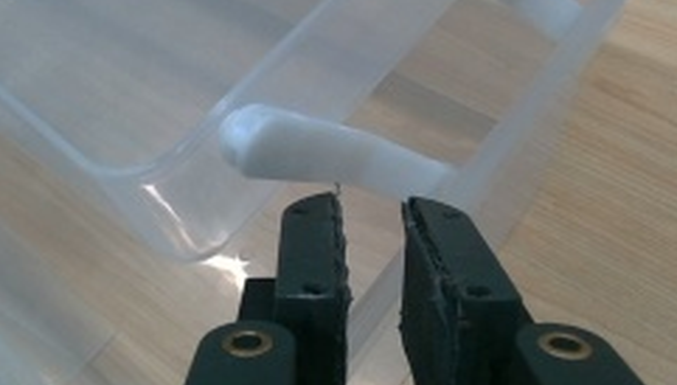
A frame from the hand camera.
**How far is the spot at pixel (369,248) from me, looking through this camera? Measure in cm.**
22.6

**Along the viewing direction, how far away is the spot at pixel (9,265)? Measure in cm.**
23.9

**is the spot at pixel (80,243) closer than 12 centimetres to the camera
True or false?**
False

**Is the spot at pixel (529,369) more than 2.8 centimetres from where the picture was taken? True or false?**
True

